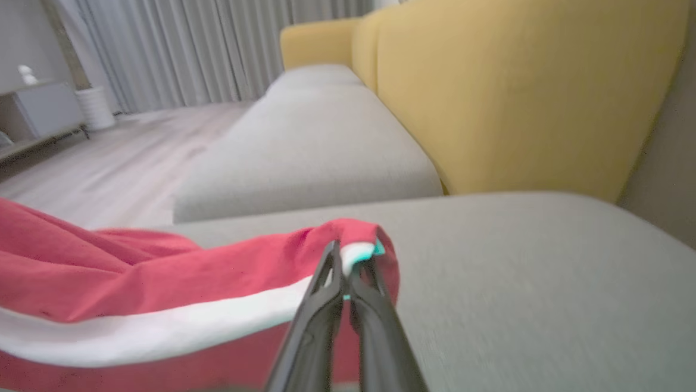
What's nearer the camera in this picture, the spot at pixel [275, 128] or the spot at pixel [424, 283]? The spot at pixel [424, 283]
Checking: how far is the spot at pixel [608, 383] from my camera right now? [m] 0.17 m
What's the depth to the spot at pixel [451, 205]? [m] 0.39 m
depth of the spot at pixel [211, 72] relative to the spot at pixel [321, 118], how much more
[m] 2.41 m
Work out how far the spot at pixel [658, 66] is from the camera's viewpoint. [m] 0.45 m
